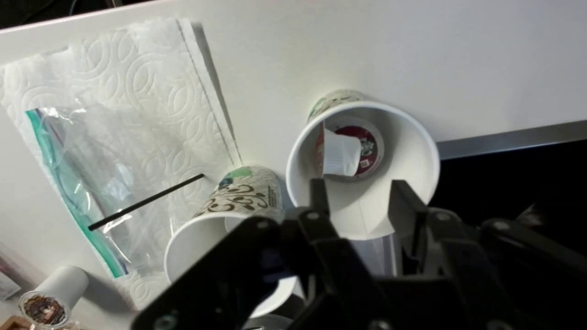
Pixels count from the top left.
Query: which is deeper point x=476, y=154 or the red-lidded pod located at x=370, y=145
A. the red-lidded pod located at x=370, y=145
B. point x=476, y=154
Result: B.
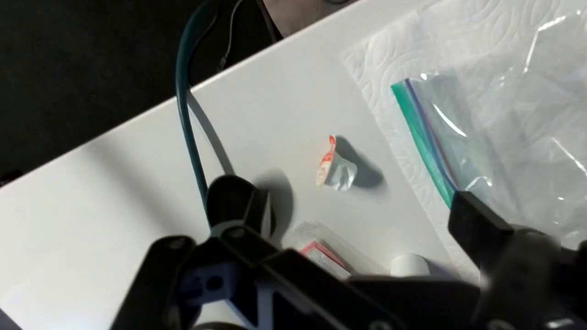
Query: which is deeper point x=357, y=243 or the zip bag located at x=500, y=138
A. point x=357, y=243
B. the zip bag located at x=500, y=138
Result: A.
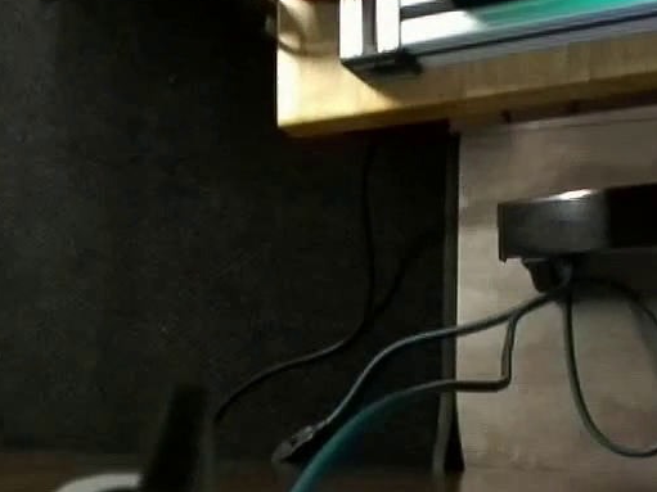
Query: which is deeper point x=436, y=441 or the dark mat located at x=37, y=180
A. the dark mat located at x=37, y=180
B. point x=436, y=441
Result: A.
